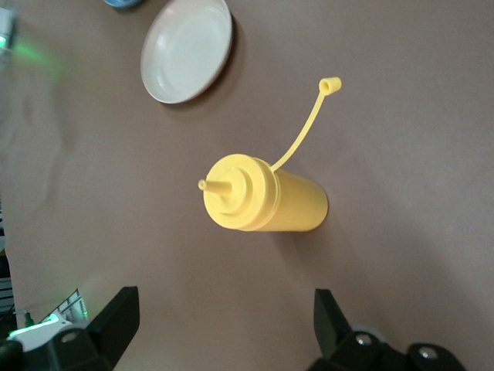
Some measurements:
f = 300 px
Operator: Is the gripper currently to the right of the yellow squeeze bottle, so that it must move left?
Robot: no
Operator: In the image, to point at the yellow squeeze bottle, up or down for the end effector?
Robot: up
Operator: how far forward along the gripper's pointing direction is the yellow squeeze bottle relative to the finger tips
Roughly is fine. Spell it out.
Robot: seventy-three millimetres
